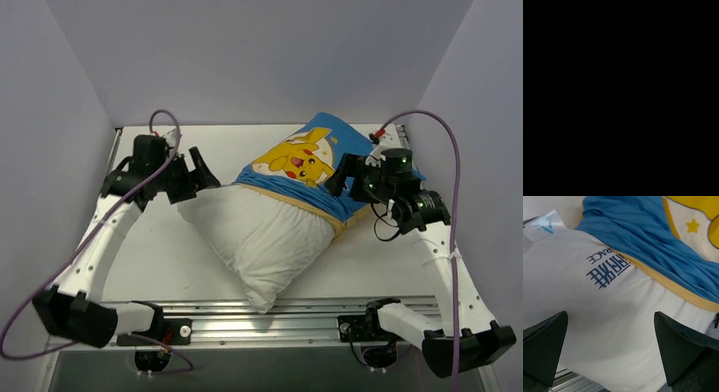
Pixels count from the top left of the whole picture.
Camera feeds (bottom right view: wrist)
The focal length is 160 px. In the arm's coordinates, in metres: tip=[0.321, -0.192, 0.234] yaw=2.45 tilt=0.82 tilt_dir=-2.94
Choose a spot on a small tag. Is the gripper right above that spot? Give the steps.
Small tag: at (542, 224)
Going straight down, the gripper lands at: (556, 279)
Offset right in the image ≈ -0.017 m
Offset up in the image ≈ 0.100 m
Image right, in the arm's axes = (cos(yaw), sin(yaw)) = (cos(2.45), sin(2.45)) = (-0.770, 0.638)
Image up, in the arm's axes = (-sin(yaw), cos(yaw)) = (-0.638, -0.770)
Move = offset right · image right + offset up · image up = -0.017 · (-0.770, 0.638) + 0.100 · (-0.638, -0.770) = (-0.051, -0.088) m
New position = tip + move = (0.321, -0.192) + (-0.051, -0.088) = (0.270, -0.280) m
Distance to move = √((-0.051)² + (-0.088)²) = 0.102 m
Lined up (within 0.02 m)? 0.102 ≥ 0.02, so no
